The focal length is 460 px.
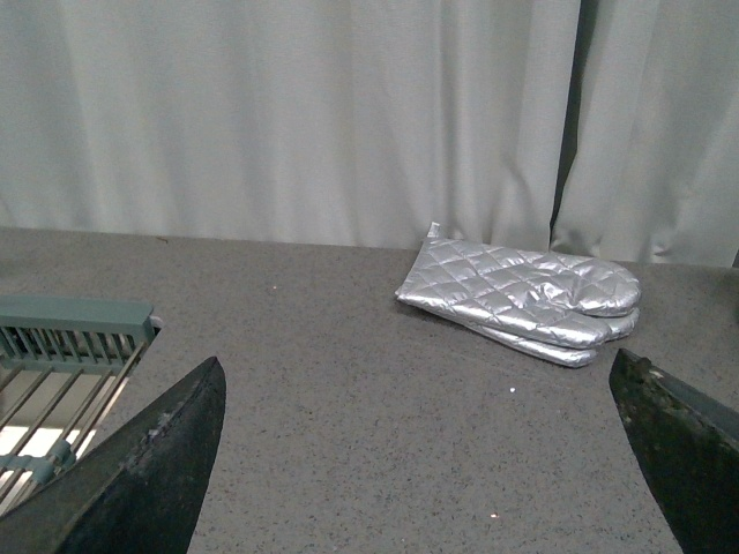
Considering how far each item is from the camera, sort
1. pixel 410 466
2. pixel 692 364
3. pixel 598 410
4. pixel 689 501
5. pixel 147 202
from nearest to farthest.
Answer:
pixel 689 501
pixel 410 466
pixel 598 410
pixel 692 364
pixel 147 202

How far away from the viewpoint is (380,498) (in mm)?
348

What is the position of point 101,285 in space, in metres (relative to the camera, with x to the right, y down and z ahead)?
(-0.333, 0.003, 0.569)

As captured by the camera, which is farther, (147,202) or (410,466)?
(147,202)

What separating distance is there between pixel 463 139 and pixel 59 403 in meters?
0.542

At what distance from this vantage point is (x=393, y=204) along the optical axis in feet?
2.041

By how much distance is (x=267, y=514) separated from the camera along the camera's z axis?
13.15 inches

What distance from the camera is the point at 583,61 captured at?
0.519 m

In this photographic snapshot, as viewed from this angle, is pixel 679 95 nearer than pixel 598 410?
No

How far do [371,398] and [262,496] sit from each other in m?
0.129

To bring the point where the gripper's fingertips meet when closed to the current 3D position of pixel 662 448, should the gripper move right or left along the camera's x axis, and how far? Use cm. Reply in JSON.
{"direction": "right", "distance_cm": 4.3}

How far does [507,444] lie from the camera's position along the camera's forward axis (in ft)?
1.285

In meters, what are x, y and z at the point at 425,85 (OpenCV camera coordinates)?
(0.066, -0.232, 0.540)

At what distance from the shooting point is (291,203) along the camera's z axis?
633 millimetres

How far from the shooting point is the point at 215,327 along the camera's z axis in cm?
50.8

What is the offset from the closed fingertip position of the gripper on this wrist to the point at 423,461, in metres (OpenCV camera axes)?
(0.034, 0.127, 0.274)

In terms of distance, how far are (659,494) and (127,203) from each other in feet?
2.323

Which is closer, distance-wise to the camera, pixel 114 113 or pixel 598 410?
pixel 598 410

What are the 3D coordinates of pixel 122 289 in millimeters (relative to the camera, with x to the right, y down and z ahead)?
(-302, 7, 563)

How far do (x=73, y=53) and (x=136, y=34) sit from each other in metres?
0.086

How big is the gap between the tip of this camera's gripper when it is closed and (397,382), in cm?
35.3

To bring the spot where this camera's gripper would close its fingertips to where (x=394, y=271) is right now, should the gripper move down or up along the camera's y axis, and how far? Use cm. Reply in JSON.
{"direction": "up", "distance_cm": 3.4}

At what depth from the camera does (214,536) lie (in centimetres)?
32.0

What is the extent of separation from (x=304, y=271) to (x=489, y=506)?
1.182 feet

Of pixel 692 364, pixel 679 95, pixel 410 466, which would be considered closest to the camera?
pixel 410 466

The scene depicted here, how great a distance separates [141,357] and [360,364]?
242 millimetres

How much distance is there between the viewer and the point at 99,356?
1.714 ft
